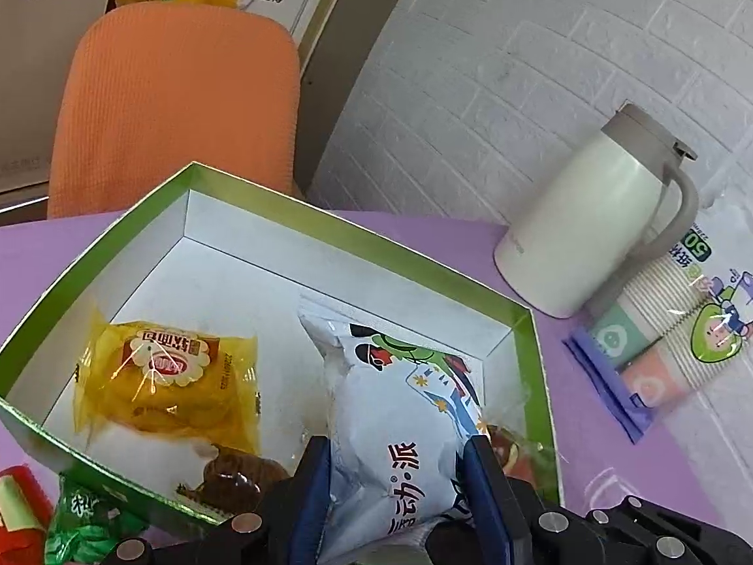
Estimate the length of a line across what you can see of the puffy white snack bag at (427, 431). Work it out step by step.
Physical size ≈ 4.9 cm
Endpoints: (329, 438), (485, 428)
Size in pixels = √((485 − 329)² + (438 − 428)²) = 156 px
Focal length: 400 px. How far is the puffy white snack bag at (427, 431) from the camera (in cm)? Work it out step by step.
Depth = focal length × physical size / size in pixels = 400 × 4.9 / 156 = 12.6 cm
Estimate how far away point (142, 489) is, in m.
0.11
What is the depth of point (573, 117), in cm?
45.9
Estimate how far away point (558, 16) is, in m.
0.43
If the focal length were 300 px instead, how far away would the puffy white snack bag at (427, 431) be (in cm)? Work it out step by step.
Depth = focal length × physical size / size in pixels = 300 × 4.9 / 156 = 9.4 cm
